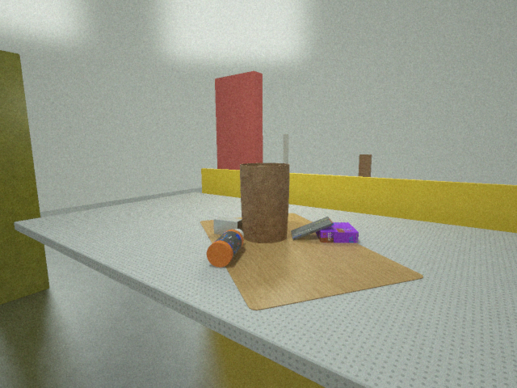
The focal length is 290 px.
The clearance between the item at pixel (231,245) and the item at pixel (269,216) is 28 mm.
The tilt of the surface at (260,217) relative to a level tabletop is 88°.
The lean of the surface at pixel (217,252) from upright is 0°.
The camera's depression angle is 9°.
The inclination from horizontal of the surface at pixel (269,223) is 87°.
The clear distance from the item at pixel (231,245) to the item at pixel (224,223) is 61 mm.
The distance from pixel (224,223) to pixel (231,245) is 208 mm.
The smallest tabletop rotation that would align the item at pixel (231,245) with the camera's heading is 12°.
